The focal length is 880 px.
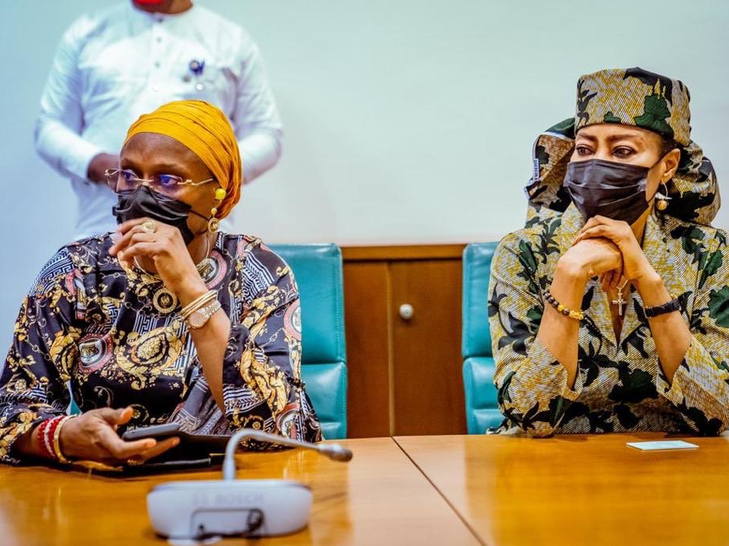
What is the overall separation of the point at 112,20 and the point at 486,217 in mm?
1426

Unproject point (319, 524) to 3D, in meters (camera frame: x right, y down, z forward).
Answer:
(-0.05, 0.29, 1.02)

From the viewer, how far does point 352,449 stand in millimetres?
1493

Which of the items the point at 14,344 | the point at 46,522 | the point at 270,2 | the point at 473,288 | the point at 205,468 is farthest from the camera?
the point at 270,2

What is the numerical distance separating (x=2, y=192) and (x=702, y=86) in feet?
8.24

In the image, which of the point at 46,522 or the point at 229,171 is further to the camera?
the point at 229,171

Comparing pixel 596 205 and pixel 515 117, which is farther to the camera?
pixel 515 117

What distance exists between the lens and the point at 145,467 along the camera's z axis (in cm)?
133

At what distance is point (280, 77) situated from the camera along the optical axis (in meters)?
3.12

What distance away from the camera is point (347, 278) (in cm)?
249

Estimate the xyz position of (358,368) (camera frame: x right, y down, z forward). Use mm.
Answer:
(-16, 268, 2467)

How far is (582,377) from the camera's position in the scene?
1803mm

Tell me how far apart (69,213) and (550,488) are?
2346 mm

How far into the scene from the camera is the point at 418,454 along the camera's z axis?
1.45 m

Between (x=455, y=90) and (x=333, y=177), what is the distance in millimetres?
537

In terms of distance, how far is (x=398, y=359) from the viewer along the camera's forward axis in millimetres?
2501

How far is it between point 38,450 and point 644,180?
1285 mm

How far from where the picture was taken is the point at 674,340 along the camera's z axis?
1.72 m

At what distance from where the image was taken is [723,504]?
3.59 feet

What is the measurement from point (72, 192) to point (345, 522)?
7.77 ft

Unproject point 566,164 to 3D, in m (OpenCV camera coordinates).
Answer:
(0.46, -0.25, 2.00)

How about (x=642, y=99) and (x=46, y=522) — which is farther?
(x=642, y=99)

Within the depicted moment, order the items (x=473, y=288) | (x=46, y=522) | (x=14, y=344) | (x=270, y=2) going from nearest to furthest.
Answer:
(x=46, y=522) → (x=14, y=344) → (x=473, y=288) → (x=270, y=2)
